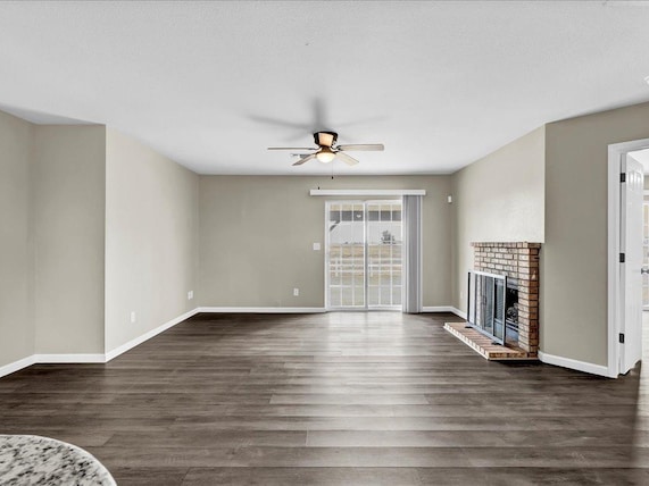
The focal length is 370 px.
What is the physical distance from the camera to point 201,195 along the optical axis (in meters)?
6.66

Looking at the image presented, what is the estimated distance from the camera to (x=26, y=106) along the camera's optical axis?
3365 mm

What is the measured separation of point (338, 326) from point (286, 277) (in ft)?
5.07

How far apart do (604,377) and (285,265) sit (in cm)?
469

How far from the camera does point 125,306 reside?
430 cm

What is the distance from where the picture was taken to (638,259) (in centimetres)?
366

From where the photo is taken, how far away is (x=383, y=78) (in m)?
2.82

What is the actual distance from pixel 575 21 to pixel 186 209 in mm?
5508

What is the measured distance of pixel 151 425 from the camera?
8.48 feet

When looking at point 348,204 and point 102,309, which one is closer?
point 102,309

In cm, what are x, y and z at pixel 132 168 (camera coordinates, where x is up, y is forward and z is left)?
(89, 441, 229)

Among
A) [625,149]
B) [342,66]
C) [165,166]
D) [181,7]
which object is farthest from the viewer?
[165,166]

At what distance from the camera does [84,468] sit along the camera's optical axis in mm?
546

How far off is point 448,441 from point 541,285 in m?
2.33

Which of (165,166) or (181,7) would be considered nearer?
(181,7)

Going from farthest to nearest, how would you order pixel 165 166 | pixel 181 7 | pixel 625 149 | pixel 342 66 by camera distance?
pixel 165 166 > pixel 625 149 > pixel 342 66 > pixel 181 7

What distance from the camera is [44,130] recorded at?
3872 millimetres

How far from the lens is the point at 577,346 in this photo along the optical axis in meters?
3.68

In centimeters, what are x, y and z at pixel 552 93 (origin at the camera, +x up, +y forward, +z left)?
(124, 309, -190)

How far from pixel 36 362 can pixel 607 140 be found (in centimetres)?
612

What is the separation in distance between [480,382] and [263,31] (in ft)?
10.8

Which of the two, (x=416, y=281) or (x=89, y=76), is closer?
(x=89, y=76)

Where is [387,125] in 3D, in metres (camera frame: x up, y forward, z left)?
(1.25, 3.93, -0.66)
